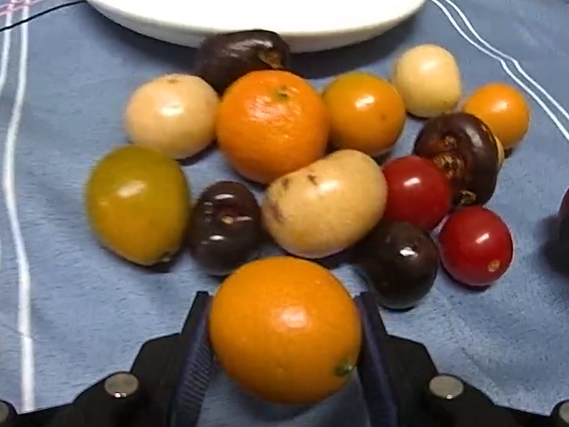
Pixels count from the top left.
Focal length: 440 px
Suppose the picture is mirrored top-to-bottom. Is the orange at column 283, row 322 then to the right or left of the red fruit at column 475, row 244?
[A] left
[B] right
A
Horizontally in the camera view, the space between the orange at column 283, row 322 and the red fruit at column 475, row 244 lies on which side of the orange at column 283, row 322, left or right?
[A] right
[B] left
A
